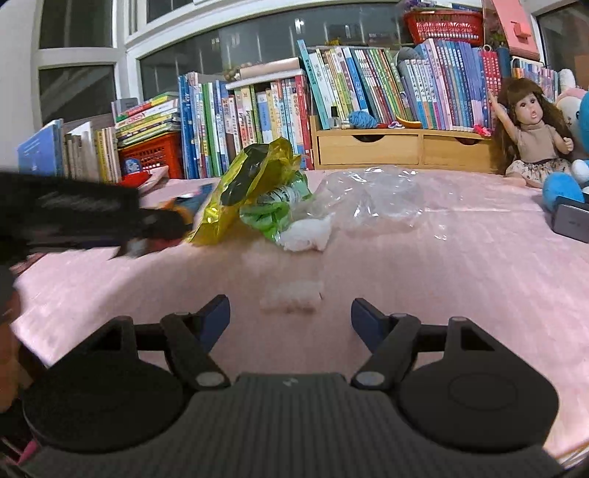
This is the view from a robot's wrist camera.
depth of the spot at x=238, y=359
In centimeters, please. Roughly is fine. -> 15 centimeters
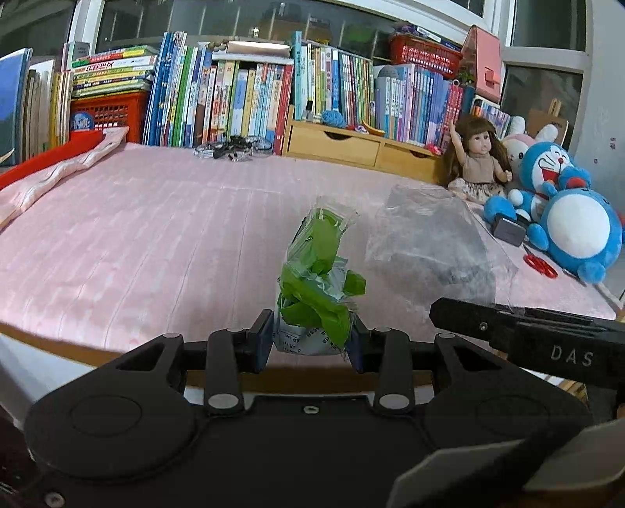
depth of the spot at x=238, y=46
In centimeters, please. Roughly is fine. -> 59 centimeters
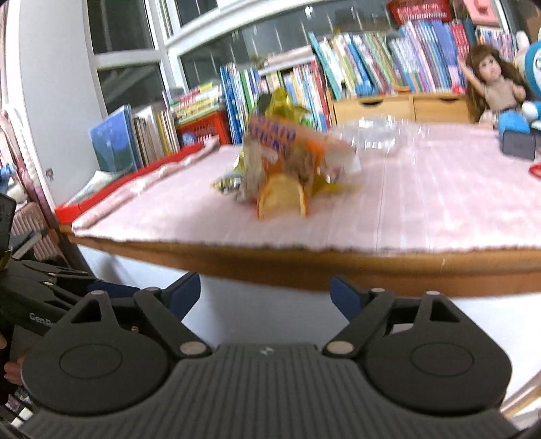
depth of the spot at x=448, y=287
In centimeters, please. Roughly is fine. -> 18 centimeters
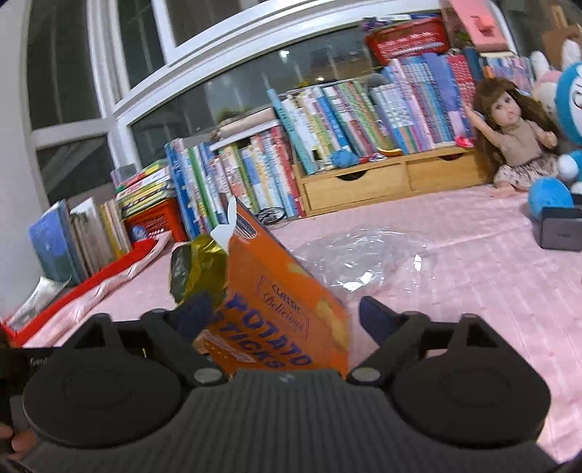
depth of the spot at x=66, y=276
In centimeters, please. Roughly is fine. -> 54 centimeters
